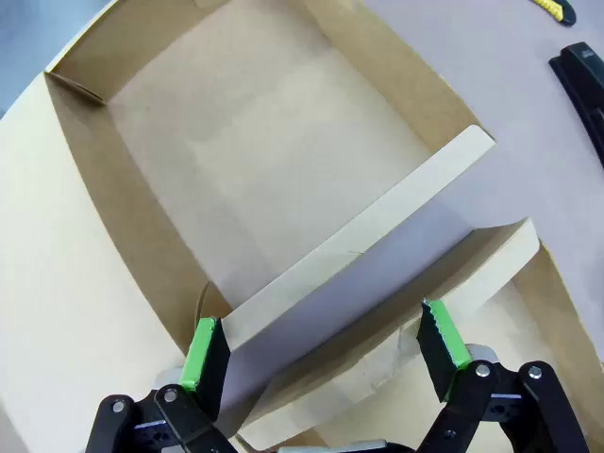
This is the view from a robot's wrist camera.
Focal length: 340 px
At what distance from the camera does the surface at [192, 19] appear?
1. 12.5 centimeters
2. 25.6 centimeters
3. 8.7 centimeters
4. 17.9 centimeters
2
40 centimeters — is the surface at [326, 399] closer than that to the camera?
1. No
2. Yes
2
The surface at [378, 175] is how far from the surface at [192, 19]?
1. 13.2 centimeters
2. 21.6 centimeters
2
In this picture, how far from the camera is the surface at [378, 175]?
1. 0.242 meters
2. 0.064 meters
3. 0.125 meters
1
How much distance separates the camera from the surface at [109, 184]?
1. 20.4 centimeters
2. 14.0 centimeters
1
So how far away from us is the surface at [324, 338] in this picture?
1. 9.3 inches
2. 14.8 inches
1
